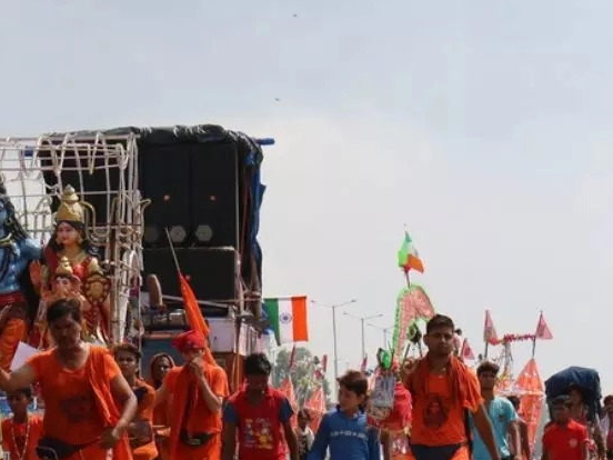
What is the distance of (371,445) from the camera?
47.0 feet

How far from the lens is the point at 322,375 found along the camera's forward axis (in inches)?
2929

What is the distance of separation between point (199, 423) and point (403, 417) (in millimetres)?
3252

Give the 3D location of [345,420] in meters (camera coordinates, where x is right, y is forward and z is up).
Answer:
(0.29, 14.00, -1.42)

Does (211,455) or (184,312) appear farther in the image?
(184,312)

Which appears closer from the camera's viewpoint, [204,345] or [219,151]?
[204,345]

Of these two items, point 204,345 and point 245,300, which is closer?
point 204,345

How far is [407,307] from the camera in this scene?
34850 millimetres

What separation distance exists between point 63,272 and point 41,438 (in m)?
7.63

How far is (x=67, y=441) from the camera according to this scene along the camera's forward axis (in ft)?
40.5

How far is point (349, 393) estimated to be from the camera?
1399 centimetres

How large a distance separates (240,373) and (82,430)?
13.6m

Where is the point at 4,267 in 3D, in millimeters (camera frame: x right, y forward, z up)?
(-3274, 20349, -402)

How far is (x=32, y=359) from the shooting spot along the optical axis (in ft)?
40.7

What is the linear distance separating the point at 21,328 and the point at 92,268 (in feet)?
5.26

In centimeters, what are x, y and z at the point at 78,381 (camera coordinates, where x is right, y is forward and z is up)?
(-150, 1235, -100)

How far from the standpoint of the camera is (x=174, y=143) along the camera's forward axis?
29.0 m

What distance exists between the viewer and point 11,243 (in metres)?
20.4

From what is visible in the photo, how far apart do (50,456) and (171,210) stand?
1677cm

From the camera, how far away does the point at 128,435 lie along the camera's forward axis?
1335 cm

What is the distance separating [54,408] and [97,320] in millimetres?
8274
